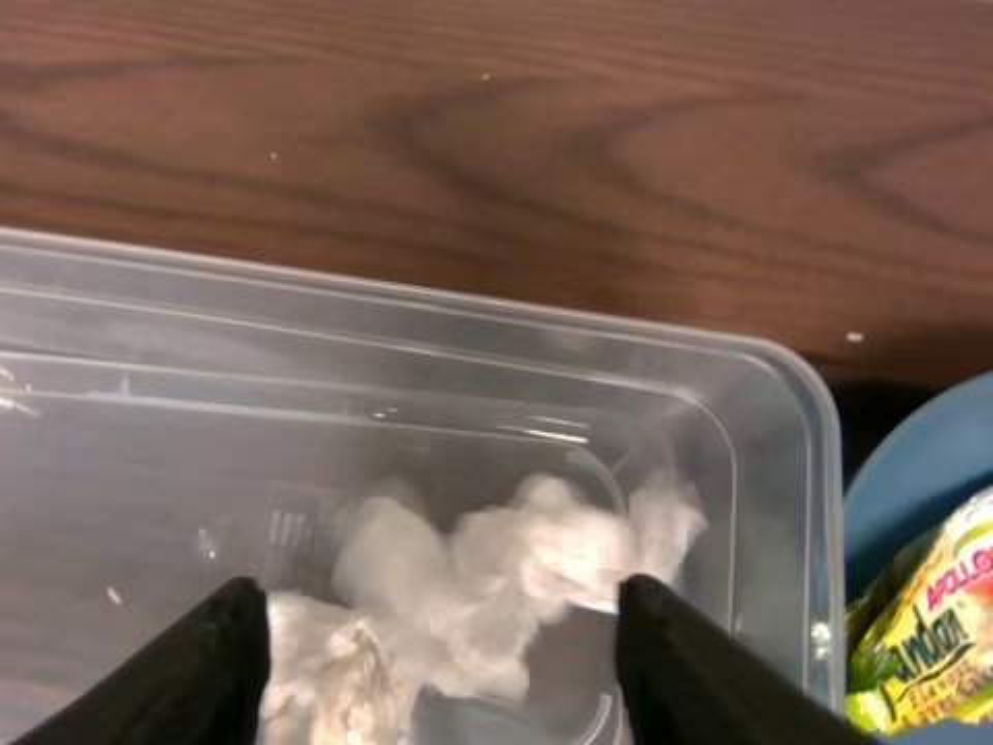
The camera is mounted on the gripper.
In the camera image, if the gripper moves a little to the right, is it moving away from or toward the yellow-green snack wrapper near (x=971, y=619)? toward
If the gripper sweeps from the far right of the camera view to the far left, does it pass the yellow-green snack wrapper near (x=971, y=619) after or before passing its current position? before
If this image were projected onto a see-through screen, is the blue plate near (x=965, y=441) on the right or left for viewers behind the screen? left
